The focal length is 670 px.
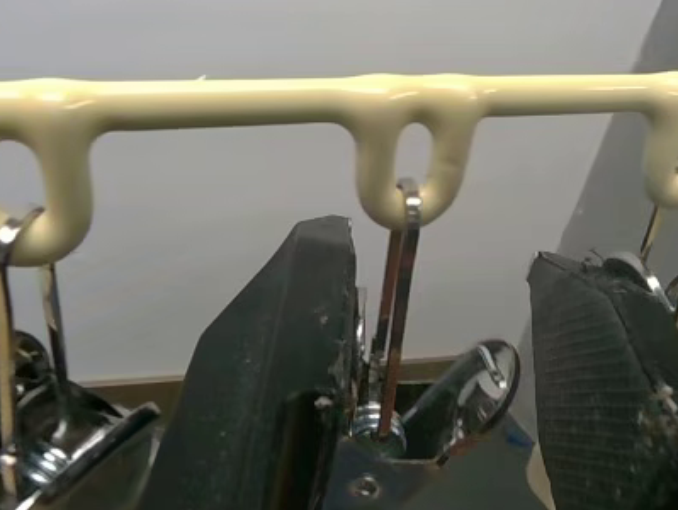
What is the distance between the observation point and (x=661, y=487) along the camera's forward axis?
0.062 m

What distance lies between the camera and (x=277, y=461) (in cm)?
6.2

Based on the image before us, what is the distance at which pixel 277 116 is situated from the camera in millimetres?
91

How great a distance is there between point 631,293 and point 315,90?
49 mm

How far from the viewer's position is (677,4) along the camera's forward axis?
33.72 inches

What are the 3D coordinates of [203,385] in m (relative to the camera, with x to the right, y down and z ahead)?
(-0.013, 0.013, 0.067)

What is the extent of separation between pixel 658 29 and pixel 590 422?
3.122 ft

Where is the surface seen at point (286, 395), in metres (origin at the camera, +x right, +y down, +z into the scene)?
(-0.005, 0.013, 0.065)

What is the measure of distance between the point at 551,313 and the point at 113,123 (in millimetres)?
64

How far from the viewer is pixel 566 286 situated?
8.8cm

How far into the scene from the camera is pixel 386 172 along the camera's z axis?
0.098m

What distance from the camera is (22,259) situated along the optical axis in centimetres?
9.6

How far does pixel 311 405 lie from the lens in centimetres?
6.5

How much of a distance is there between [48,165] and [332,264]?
0.040 m

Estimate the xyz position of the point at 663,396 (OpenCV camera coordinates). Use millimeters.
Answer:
(32, 14, 65)

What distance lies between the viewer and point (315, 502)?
0.065 meters

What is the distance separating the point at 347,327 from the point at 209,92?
0.127 feet

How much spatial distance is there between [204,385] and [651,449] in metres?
0.044
